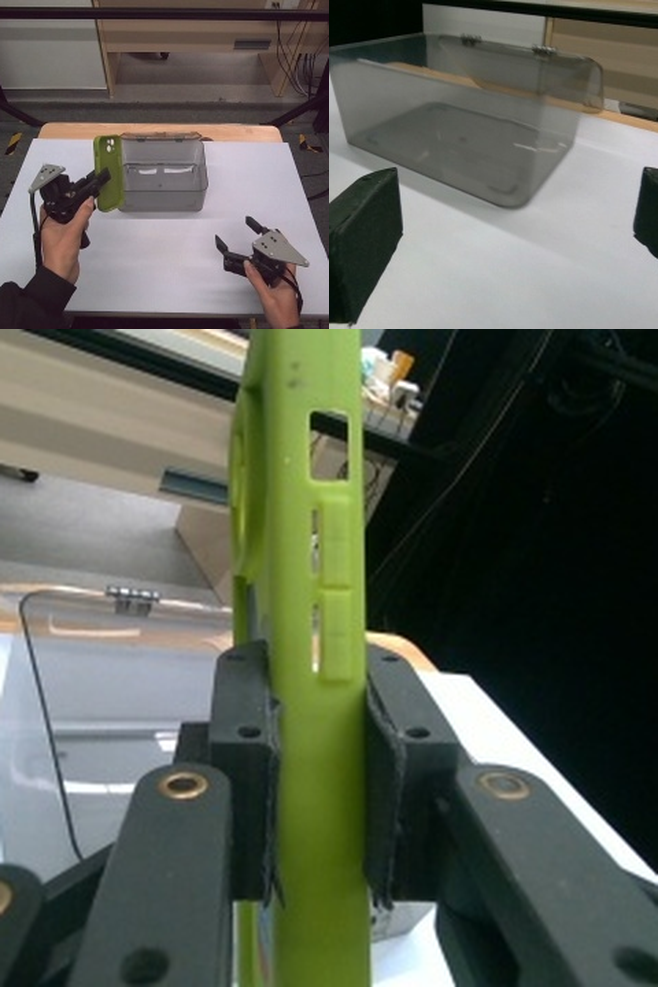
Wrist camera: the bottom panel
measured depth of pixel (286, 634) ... 0.09 m.
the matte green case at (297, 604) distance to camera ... 0.09 m.
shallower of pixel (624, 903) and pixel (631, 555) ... Pixel (624, 903).
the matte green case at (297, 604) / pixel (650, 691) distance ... 1.37 m.
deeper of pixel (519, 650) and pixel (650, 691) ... Pixel (519, 650).
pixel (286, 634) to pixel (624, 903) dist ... 0.06 m.
